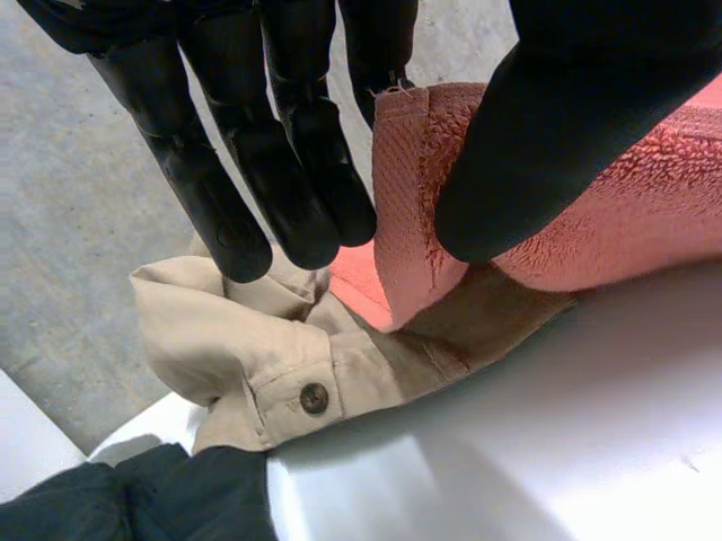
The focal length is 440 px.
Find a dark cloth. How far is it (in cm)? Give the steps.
Position in the image: (161, 495)
Edge pixels: (25, 493), (265, 493)
Apparent size = 265 − 25 = 240 px
Real size ≈ 14.8 cm
Distance from the camera = focal length × real size ÷ apparent size = 440 × 14.8 ÷ 240 = 27.1 cm
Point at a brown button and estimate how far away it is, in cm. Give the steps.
Position in the image: (314, 395)
Edge pixels: (314, 383), (314, 414)
Apparent size = 414 − 383 = 31 px
Real size ≈ 1.7 cm
Distance from the camera = focal length × real size ÷ apparent size = 440 × 1.7 ÷ 31 = 24.1 cm
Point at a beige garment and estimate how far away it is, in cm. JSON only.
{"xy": [239, 348], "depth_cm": 29.7}
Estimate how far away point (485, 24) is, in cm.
67.0
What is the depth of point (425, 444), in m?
0.245
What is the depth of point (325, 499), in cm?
24.9
